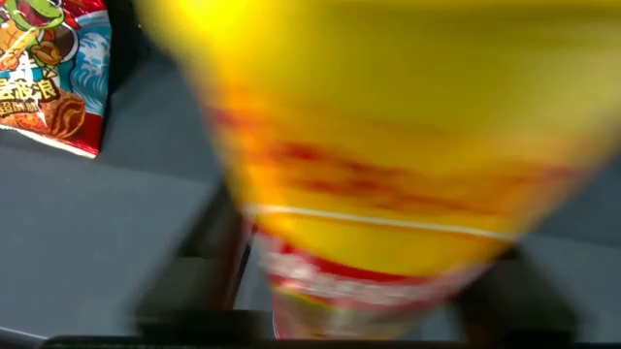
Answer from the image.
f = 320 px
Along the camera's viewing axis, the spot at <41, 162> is 27.6 centimeters out.
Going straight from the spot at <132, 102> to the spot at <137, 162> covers 8.5 centimeters.
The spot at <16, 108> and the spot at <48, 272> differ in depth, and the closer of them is the spot at <48, 272>.
